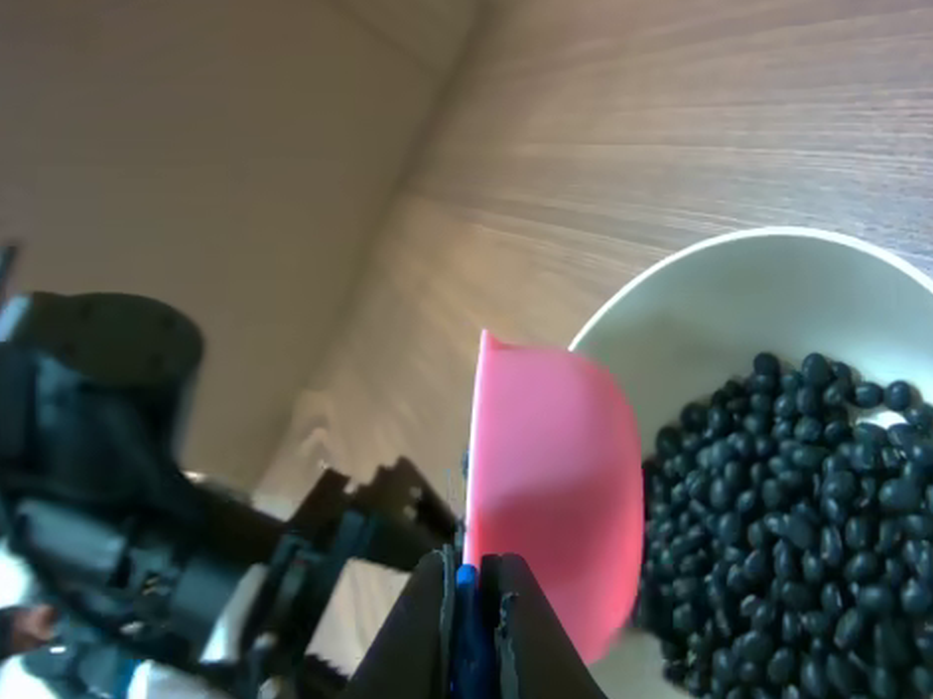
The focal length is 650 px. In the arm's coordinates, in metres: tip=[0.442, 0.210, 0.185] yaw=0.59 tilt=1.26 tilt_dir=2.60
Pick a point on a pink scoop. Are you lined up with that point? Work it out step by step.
Pink scoop: pixel (554, 499)
Spot straight below the gripper: (926, 677)
Offset right in the image: about -0.002 m
Offset up in the image: about 0.019 m
Image right, in the arm's axes = (cos(yaw), sin(yaw)) = (cos(0.59), sin(0.59)) = (0.831, 0.556)
Image up, in the arm's axes = (-sin(yaw), cos(yaw)) = (-0.556, 0.831)
Move = offset right * image right + offset up * image up = -0.002 * (0.831, 0.556) + 0.019 * (-0.556, 0.831) = (-0.012, 0.015) m
Goal = tip + move = (0.442, 0.210) + (-0.012, 0.015) = (0.430, 0.225) m
Length of the move = sqrt((-0.012)^2 + 0.015^2) = 0.019 m
Lined up (within 0.02 m)? 0.019 < 0.02, so yes
